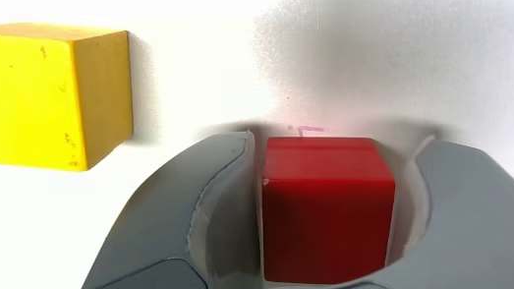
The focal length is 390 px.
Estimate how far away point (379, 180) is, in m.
0.113
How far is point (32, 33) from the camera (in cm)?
11.6
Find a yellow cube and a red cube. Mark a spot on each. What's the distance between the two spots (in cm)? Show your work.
Yellow cube: pixel (36, 96), depth ≈ 11.3 cm
Red cube: pixel (328, 210), depth ≈ 11.7 cm
Offset across the image ≈ 9.4 cm
Depth offset = 11.7 - 11.3 = 0.4 cm
Total distance = √(offset across the image² + depth offset²) = √(9.4² + 0.4²) = 9.4 cm
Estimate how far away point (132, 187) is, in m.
0.168
